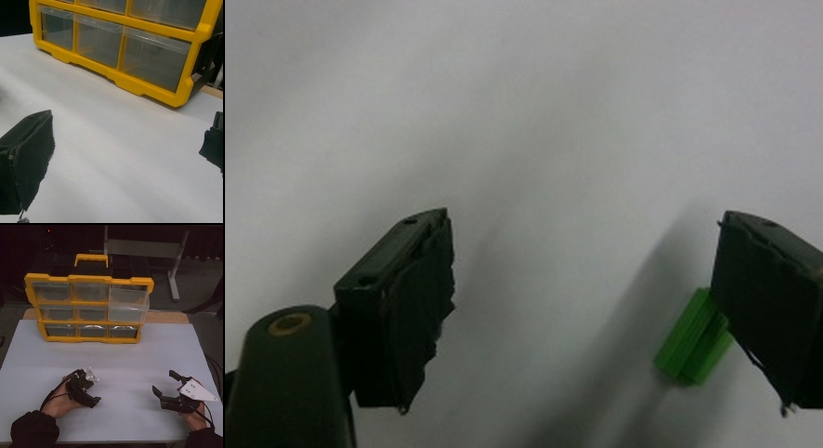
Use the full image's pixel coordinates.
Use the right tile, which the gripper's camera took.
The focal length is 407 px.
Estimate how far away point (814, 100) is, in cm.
12.7
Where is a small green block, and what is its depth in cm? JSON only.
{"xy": [692, 338], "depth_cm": 10.5}
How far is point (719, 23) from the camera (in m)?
0.13
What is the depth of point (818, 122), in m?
0.12
